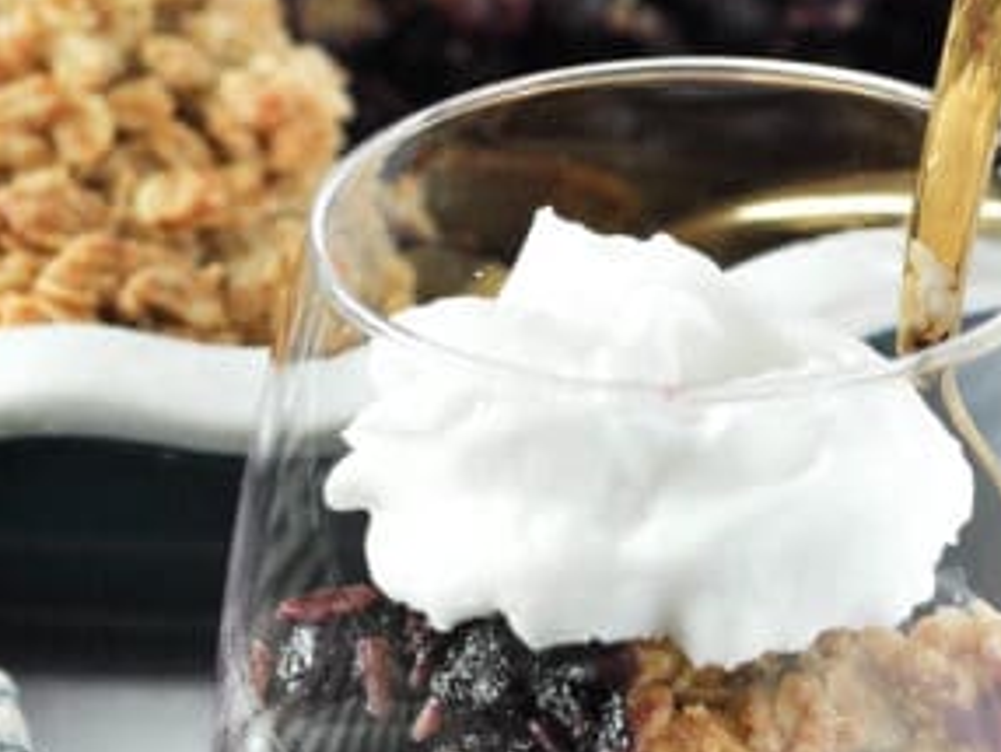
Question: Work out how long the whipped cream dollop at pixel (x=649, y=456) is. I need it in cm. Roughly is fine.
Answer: about 6 centimetres

